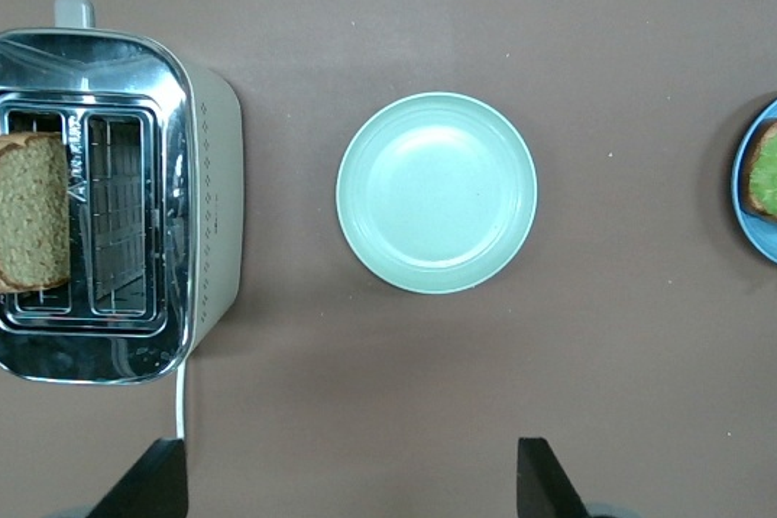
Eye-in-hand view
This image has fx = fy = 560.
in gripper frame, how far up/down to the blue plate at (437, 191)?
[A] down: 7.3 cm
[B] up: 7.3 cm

[B] up: 7.3 cm

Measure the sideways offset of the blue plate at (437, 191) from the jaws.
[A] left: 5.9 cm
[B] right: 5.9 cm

[B] right: 5.9 cm

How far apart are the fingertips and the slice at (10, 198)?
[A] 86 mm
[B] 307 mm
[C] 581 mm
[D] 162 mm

[B] 307 mm

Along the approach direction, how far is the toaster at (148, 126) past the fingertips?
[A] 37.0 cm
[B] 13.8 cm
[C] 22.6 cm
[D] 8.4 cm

[C] 22.6 cm

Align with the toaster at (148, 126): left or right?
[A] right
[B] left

[B] left

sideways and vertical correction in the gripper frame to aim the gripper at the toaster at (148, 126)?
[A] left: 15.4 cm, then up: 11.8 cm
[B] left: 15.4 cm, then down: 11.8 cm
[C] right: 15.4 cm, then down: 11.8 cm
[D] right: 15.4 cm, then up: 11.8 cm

[A] left: 15.4 cm, then up: 11.8 cm

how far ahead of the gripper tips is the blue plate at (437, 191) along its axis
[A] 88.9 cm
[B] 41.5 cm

[B] 41.5 cm

